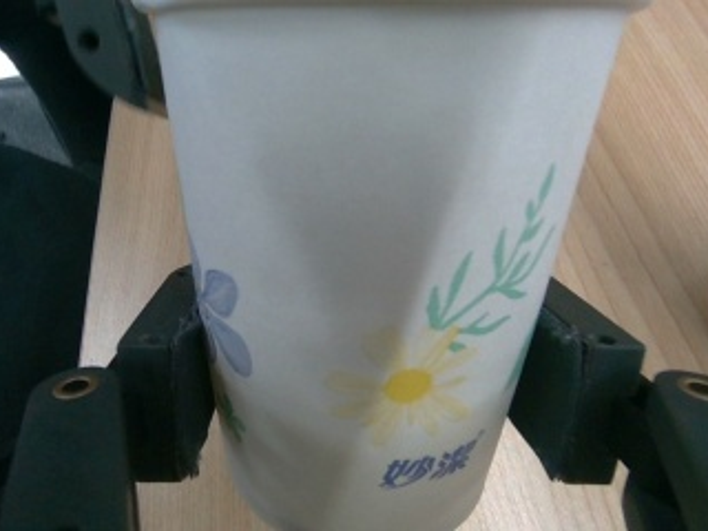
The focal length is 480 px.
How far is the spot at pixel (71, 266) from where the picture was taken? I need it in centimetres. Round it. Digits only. 23
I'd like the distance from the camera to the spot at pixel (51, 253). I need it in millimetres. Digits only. 232
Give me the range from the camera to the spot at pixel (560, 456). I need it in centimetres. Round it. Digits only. 7
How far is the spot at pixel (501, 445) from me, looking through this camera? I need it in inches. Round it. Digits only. 6
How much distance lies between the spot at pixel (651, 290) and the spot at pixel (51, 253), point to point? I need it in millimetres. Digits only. 271
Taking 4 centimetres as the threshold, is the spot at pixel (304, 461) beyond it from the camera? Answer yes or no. yes
